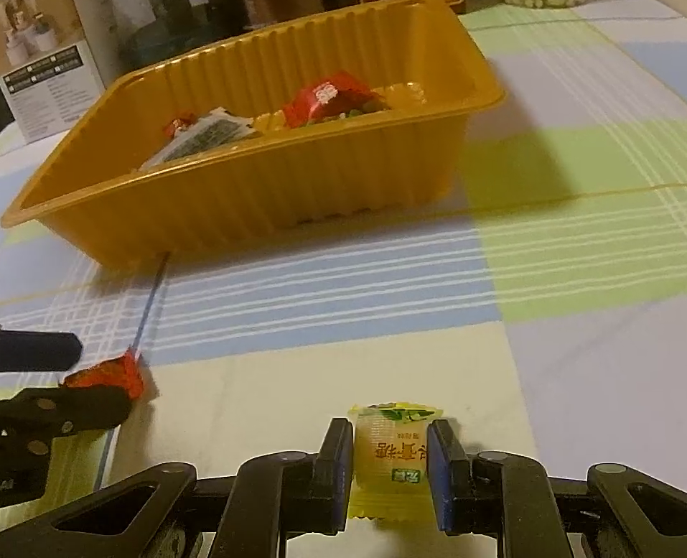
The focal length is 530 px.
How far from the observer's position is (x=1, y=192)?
459mm

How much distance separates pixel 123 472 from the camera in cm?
19.7

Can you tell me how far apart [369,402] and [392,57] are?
282 millimetres

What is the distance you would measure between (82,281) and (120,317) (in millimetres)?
59

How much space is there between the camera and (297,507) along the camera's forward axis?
0.283ft

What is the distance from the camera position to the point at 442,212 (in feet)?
0.87

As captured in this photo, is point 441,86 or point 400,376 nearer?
point 400,376

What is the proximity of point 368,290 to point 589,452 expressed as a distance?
118 mm

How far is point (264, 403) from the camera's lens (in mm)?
206

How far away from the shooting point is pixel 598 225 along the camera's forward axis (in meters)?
0.23

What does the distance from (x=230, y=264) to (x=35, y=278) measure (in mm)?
159

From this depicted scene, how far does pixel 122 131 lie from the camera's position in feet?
1.23

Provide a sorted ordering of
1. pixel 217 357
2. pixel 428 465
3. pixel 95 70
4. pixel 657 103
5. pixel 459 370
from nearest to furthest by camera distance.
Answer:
pixel 428 465, pixel 459 370, pixel 217 357, pixel 657 103, pixel 95 70

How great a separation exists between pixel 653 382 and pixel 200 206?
0.22m

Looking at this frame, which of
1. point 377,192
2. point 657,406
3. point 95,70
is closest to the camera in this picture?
point 657,406

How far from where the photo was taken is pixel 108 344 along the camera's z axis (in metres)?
0.26

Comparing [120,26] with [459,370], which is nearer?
[459,370]

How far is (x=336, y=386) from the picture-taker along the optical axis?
20.3cm

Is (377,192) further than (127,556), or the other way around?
(377,192)

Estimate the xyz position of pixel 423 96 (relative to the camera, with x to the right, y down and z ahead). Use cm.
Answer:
(5.5, -13.1, 36.5)

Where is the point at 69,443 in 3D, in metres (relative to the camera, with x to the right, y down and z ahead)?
(-0.127, 0.073, 0.215)

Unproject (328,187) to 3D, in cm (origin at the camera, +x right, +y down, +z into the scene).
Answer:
(-0.8, -4.4, 25.8)
